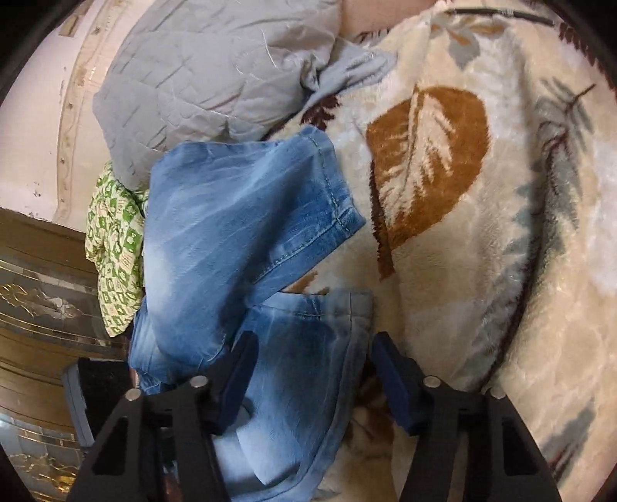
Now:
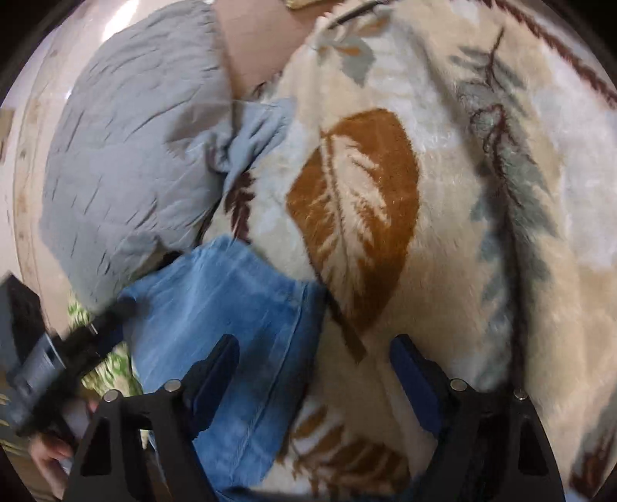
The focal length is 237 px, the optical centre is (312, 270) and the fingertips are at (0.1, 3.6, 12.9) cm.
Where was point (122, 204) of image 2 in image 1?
[202, 85]
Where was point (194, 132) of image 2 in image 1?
[296, 47]
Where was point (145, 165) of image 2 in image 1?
[240, 58]
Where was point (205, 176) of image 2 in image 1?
[295, 86]
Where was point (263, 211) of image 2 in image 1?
[340, 131]
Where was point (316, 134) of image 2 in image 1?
[409, 88]
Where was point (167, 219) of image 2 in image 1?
[245, 110]
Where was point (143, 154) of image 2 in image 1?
[241, 49]
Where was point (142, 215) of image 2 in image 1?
[219, 100]
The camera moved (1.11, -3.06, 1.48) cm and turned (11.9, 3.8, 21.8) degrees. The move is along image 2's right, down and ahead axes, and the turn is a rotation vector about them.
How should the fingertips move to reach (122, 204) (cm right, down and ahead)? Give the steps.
Same point in image 1: (202, 85)
Lens distortion: too large to triangulate
Depth ≈ 17.4 cm
Right of the camera ≈ -19.1 cm
Down from the camera ≈ -6.7 cm
From the fingertips = (right, down, depth) − fingertips = (-19.1, -6.7, 17.4) − (0.1, 3.6, 12.9) = (-19.2, -10.3, 4.5) cm
Would closing now pinch that exact spot? no
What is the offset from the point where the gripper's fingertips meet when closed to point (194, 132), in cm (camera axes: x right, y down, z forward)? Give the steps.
Same point in image 1: (296, 47)
Lens distortion: too large to triangulate
Depth ≈ 18.3 cm
Right of the camera ≈ -11.6 cm
Down from the camera ≈ -13.6 cm
From the fingertips = (right, down, depth) − fingertips = (-11.6, -13.6, 18.3) − (0.1, 3.6, 12.9) = (-11.7, -17.2, 5.4) cm
Would closing now pinch that exact spot? no
